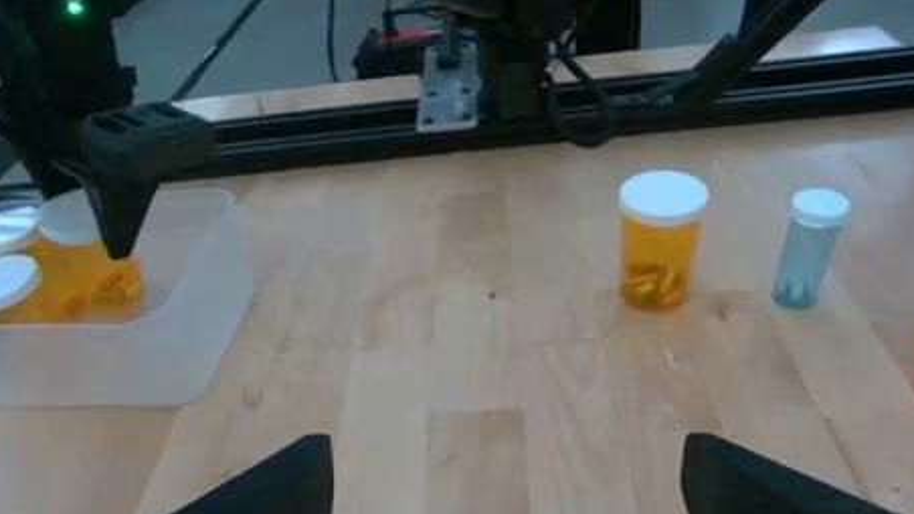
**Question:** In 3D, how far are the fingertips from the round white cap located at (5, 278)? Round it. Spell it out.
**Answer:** thirty-five centimetres

